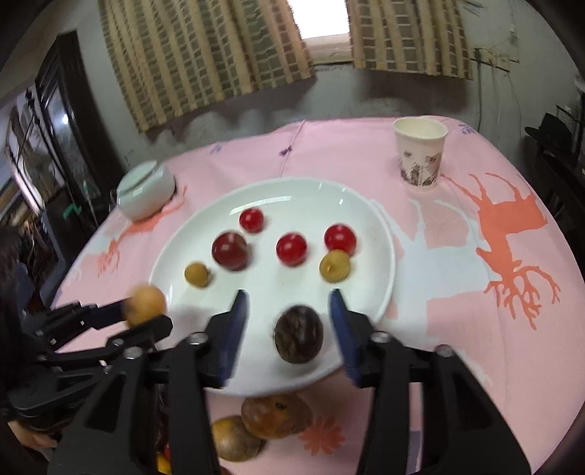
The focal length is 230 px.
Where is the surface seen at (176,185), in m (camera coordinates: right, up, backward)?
(-0.245, 0.115, -0.435)

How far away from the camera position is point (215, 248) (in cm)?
22.2

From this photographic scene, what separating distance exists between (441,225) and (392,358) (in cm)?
20.5

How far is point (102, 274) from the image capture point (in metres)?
0.30

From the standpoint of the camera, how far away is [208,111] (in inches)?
34.77

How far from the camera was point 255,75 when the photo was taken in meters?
0.65

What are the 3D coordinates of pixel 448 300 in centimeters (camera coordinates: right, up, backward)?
(13.8, -5.3, -15.4)

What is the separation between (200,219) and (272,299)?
0.15 metres

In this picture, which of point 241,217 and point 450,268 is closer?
point 450,268

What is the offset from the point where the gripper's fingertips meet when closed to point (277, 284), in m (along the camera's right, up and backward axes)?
(-0.013, -0.008, -0.084)

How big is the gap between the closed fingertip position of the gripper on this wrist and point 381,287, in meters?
0.08

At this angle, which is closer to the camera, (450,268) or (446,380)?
(446,380)

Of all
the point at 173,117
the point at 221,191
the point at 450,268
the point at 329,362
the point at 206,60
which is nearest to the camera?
the point at 329,362

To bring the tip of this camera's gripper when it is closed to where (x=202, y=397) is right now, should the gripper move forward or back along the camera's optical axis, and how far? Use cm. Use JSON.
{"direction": "back", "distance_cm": 8.0}

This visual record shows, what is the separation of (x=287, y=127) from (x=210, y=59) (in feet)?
1.72

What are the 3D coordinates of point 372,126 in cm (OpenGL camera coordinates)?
(17.2, 23.1, -40.1)

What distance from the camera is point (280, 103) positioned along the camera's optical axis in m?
0.83

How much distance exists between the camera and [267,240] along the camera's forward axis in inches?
10.11

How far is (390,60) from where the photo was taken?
52.4cm

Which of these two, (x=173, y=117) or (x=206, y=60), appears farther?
(x=173, y=117)

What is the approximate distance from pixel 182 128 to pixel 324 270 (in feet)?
3.68

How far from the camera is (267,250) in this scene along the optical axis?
24.6 centimetres

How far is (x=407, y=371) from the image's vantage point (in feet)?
0.18

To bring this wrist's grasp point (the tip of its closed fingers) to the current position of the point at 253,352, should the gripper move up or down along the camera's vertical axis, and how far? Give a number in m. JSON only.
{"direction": "down", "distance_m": 0.059}

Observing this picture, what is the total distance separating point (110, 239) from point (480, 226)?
2.078ft

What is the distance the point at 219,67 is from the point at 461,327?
0.99 metres

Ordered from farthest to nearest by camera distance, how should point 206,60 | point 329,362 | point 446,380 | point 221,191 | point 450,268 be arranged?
1. point 206,60
2. point 221,191
3. point 450,268
4. point 329,362
5. point 446,380
